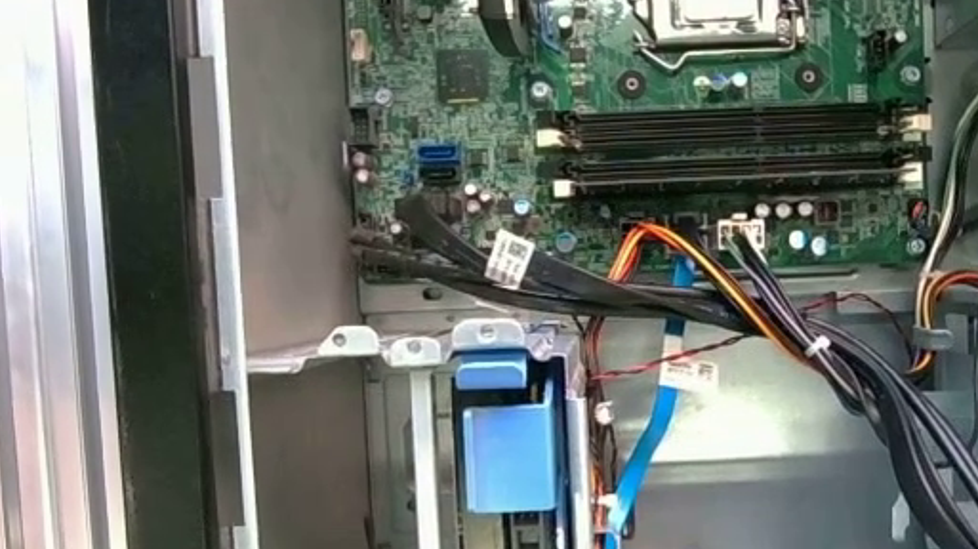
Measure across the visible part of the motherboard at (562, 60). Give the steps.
Real size ≈ 24.1 cm
Edge pixels: (349, 60), (923, 60)
Apparent size = 923 - 349 = 574 px
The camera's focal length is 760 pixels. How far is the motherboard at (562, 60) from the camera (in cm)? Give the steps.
Depth = focal length * real size / apparent size = 760 * 24.1 / 574 = 31.9 cm
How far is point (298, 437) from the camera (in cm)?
26.2
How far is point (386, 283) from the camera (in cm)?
32.5
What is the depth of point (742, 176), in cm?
29.5
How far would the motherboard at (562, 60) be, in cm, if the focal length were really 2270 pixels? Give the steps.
Depth = focal length * real size / apparent size = 2270 * 24.1 / 574 = 95.3 cm
